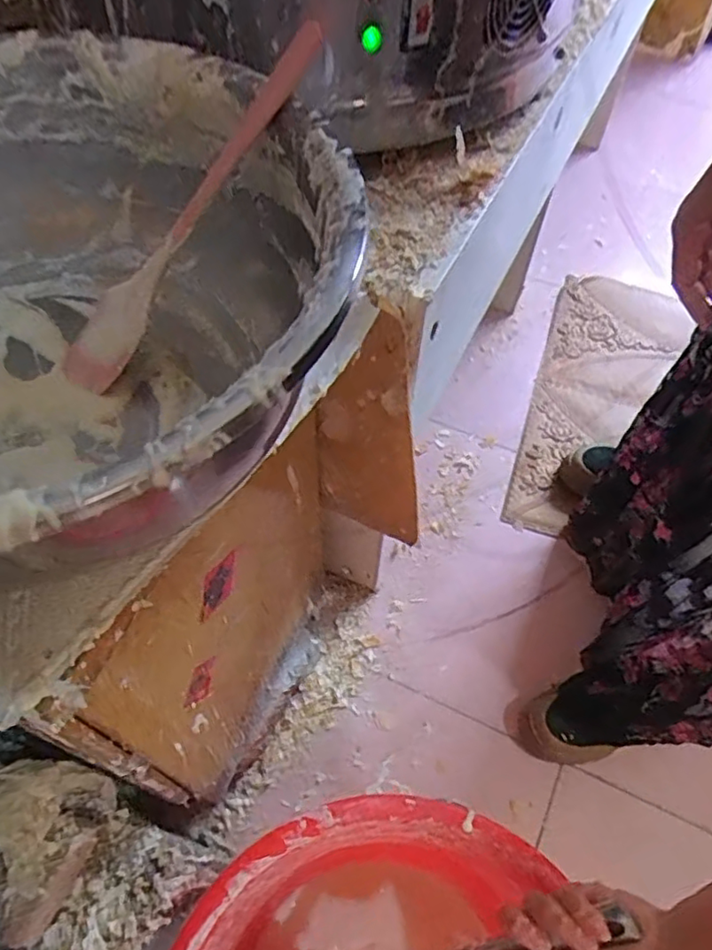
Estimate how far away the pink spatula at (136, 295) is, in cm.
36.8
